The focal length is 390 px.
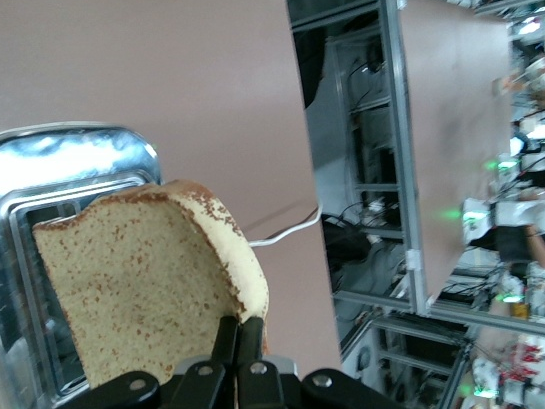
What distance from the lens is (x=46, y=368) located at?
0.27m

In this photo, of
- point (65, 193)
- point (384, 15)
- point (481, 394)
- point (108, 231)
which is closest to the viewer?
point (108, 231)

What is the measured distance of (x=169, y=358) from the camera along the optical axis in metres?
0.18

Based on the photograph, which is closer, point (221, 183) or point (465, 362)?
point (221, 183)

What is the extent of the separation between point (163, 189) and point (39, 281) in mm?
166

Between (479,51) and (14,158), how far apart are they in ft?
8.16

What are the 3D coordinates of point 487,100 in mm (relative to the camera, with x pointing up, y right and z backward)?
(633, 1304, -2340)

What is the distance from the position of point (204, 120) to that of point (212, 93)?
1.95 inches

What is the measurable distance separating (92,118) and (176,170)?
14.1cm

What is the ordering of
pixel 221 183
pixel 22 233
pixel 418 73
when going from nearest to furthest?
pixel 22 233, pixel 221 183, pixel 418 73

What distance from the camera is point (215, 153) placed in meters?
0.64

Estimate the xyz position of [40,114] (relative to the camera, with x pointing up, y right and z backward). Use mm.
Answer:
(101, -261, -425)

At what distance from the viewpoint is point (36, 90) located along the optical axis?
1.383 feet

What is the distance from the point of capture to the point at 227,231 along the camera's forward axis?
0.16 m

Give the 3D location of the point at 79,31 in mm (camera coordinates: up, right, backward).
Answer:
(209, -234, -456)

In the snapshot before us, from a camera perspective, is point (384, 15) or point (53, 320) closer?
point (53, 320)

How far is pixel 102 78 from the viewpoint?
1.579 feet

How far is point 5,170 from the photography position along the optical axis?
24.9 cm

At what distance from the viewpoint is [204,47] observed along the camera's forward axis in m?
0.61

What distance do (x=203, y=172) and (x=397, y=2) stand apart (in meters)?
1.01

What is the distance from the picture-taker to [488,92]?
2.36 m

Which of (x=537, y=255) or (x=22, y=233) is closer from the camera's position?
(x=22, y=233)

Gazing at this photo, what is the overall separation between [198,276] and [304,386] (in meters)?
0.07
